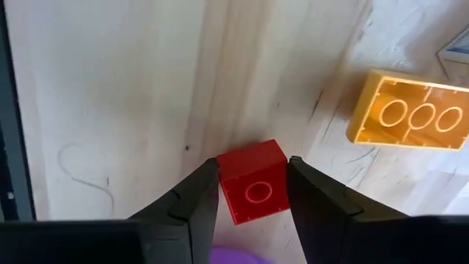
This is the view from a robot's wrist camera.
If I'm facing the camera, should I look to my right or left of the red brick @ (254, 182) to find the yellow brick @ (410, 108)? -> Left.
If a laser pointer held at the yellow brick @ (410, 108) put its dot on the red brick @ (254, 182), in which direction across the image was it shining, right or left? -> Left.
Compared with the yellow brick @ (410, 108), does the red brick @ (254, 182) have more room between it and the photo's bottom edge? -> No.
